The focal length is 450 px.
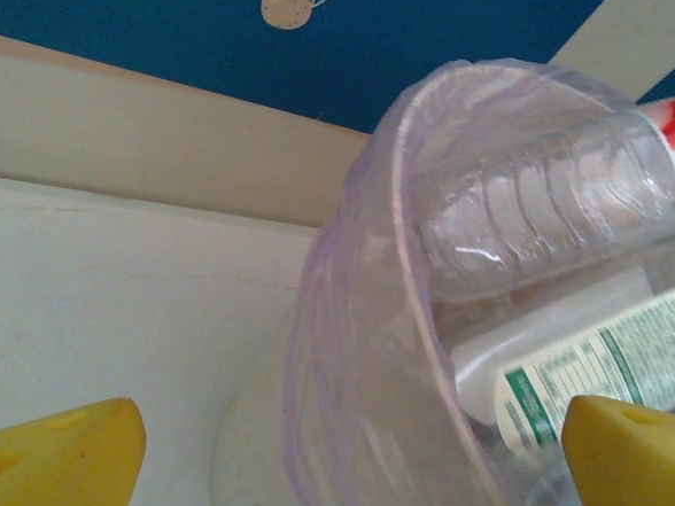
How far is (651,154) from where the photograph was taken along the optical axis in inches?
6.84

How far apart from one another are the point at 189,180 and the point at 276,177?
3.29 inches

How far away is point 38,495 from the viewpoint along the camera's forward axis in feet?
0.21

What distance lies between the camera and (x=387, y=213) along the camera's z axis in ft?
0.38

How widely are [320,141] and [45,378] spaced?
293 millimetres

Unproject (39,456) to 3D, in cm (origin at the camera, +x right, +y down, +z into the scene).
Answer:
(-4.5, 3.1, 6.9)

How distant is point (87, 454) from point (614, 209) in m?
0.18

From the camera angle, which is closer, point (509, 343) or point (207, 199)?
point (509, 343)

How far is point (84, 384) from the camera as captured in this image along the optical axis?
0.33 metres

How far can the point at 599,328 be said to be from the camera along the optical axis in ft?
0.52

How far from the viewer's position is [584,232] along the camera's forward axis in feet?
0.57

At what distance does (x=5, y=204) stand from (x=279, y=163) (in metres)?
0.23

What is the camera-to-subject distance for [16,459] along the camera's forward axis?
0.233 ft

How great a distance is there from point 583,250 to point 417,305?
0.358 ft

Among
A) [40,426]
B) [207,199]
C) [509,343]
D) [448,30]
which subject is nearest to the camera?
[40,426]

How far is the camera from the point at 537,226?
0.573 feet

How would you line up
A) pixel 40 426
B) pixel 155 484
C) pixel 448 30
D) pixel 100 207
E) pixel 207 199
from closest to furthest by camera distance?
pixel 40 426 → pixel 155 484 → pixel 448 30 → pixel 100 207 → pixel 207 199

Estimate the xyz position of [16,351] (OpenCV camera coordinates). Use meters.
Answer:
(-0.228, 0.070, 0.321)

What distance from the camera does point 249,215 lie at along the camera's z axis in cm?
49.5

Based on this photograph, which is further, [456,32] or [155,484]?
[456,32]

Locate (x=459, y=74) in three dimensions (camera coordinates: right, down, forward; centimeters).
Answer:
(4.9, -7.1, 17.8)

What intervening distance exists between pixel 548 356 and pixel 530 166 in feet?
0.24

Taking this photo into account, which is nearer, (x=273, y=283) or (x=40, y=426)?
(x=40, y=426)
